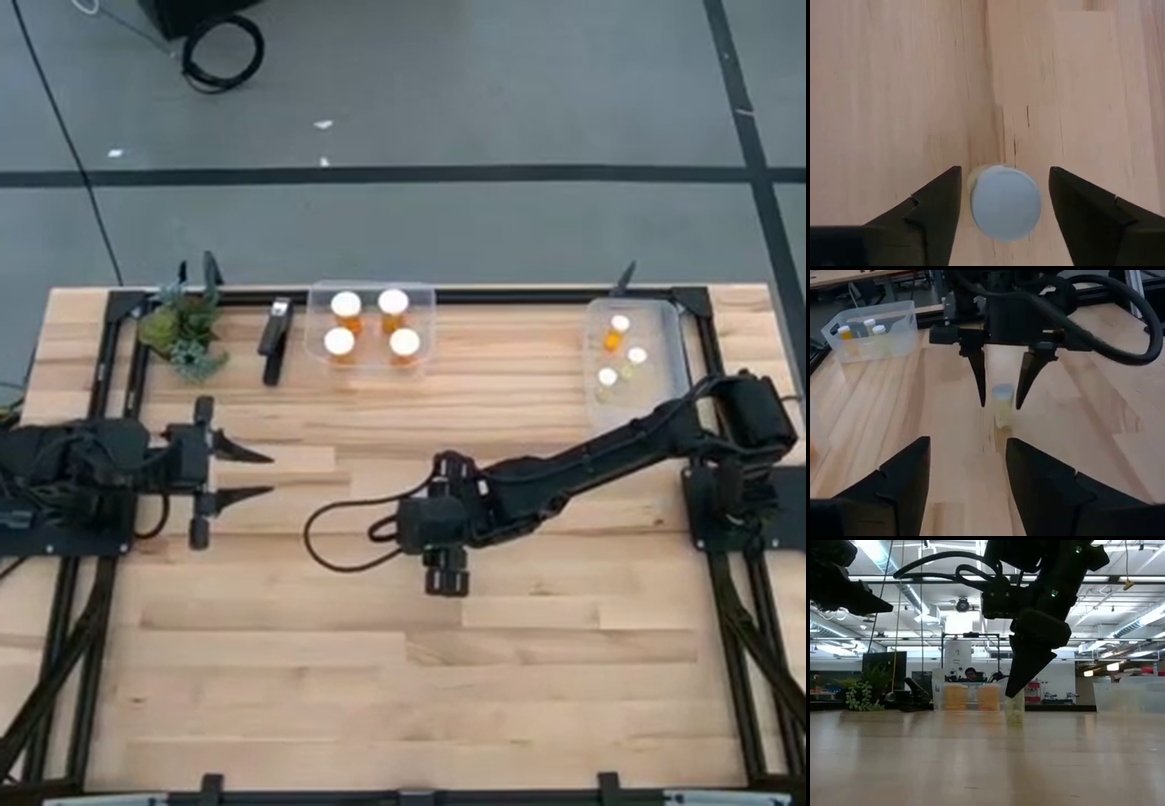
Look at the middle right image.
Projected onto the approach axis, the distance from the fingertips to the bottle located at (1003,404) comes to 0.228 meters.
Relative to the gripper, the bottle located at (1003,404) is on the right.
